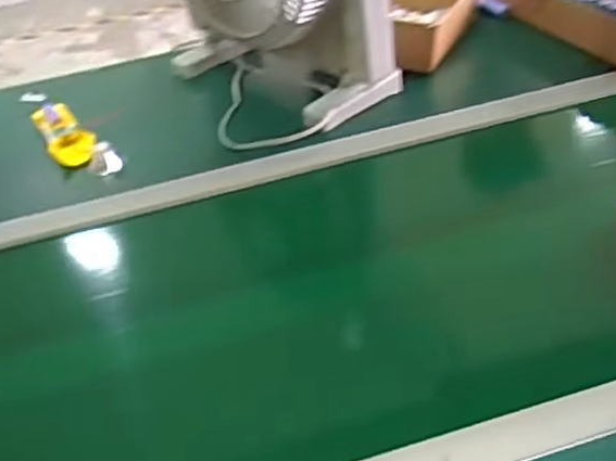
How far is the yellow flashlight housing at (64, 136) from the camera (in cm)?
91.3
